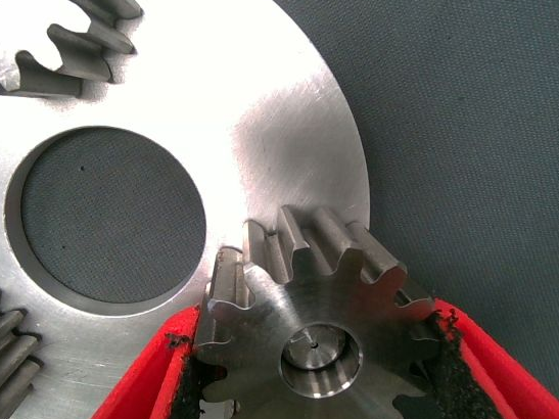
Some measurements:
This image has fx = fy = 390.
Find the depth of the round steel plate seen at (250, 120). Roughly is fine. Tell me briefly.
The round steel plate seen at (250, 120) sits about 10 centimeters away.

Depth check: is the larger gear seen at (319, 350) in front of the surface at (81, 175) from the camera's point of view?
Yes.

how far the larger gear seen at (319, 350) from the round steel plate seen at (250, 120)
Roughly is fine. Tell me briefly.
Straight line: 6 centimeters.

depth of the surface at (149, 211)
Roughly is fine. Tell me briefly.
Roughly 11 centimeters.

